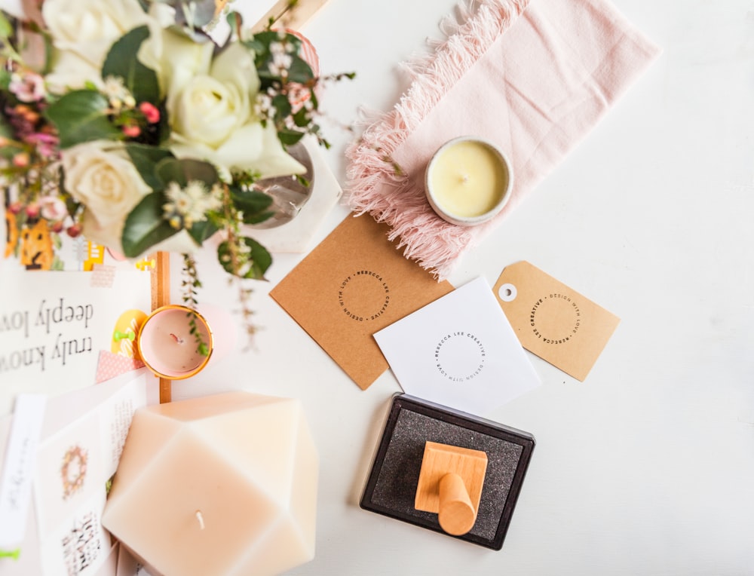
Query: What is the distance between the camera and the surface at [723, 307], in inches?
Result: 25.4 in
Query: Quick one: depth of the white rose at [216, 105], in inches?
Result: 15.0 in
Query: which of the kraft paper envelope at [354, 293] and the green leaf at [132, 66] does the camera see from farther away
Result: the kraft paper envelope
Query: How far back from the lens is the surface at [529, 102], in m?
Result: 0.617 m
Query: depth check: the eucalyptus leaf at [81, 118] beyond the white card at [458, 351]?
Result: nope
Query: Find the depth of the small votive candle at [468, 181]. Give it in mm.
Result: 590 mm
